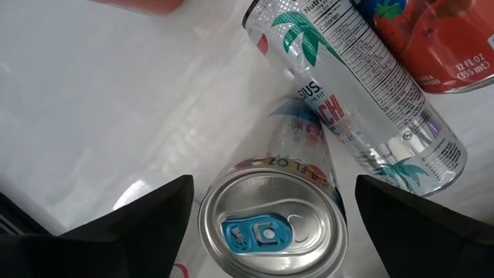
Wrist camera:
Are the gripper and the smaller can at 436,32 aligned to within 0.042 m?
no
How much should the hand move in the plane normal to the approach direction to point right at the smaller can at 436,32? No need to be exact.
right 8 cm, up 6 cm
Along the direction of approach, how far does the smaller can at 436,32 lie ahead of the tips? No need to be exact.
3 cm
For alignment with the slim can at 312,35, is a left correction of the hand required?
no
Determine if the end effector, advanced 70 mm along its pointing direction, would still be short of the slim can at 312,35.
no
